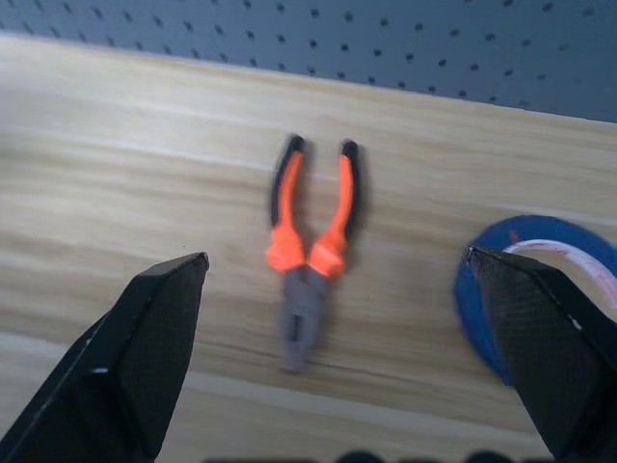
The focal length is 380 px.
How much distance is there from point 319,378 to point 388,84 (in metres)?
0.229

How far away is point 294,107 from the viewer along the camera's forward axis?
29.5 centimetres

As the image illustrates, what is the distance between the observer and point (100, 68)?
311 mm

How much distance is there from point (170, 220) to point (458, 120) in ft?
0.740

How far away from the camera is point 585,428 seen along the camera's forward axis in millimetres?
64

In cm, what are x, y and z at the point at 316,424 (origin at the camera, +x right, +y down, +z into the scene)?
(0.6, 9.9, 19.2)

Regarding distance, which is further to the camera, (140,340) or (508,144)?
(508,144)

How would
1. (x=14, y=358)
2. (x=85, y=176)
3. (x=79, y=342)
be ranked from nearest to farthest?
(x=79, y=342), (x=14, y=358), (x=85, y=176)

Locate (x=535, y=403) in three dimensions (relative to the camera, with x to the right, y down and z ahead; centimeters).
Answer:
(4.7, 3.5, 7.5)

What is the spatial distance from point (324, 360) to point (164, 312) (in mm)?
146

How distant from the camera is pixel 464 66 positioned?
0.915 feet

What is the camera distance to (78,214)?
24.3cm

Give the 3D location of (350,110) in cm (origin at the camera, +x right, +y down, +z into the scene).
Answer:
(3.6, -9.4, 29.5)

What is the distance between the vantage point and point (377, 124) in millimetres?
289

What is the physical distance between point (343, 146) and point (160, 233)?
0.447 feet

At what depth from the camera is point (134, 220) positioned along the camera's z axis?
24.3 cm

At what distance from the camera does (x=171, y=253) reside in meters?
0.233

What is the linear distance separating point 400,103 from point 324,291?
170mm

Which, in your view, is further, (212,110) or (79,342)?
(212,110)

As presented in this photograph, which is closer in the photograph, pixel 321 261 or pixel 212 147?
pixel 321 261

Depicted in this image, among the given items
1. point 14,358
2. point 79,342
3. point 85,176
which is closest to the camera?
point 79,342

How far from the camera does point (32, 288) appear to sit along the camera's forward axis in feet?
0.723

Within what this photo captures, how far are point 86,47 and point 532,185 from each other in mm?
369
